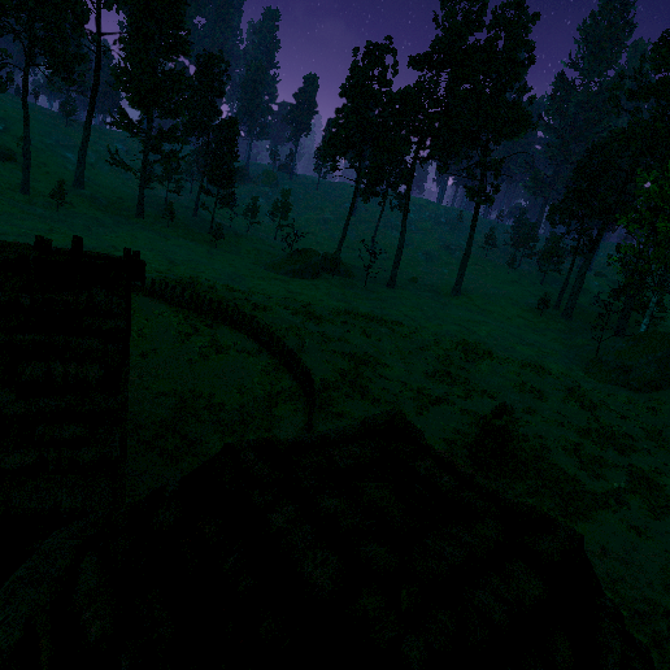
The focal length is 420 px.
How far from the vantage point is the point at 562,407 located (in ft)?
91.8

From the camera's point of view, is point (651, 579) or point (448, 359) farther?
point (448, 359)

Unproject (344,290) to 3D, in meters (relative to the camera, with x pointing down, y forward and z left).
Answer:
(-5.24, 47.68, -1.09)

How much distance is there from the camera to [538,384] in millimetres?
31108

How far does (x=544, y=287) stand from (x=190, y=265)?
2263 inches

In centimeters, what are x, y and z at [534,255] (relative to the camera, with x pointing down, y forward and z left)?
(-1505, 7660, -3730)

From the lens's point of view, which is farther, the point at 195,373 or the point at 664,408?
the point at 664,408

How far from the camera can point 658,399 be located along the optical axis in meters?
31.9

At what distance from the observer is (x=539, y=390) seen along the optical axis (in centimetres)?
3010

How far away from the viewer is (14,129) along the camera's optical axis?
2614 inches

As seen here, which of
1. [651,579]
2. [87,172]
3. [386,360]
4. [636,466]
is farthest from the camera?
[87,172]

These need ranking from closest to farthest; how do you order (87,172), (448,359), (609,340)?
(448,359)
(609,340)
(87,172)

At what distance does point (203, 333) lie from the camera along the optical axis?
81.2 ft

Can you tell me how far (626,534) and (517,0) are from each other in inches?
2195

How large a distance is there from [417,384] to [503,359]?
39.5 ft

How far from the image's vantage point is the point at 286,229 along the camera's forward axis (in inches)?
3088

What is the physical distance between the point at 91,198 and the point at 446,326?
5051 cm

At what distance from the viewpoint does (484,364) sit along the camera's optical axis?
1290 inches

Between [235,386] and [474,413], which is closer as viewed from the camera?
[235,386]

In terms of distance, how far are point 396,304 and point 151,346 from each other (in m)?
28.6

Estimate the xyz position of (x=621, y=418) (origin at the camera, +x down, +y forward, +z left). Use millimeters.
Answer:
(5535, 27929, -19084)

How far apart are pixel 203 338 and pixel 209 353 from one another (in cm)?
148

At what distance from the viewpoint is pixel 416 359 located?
31.1m
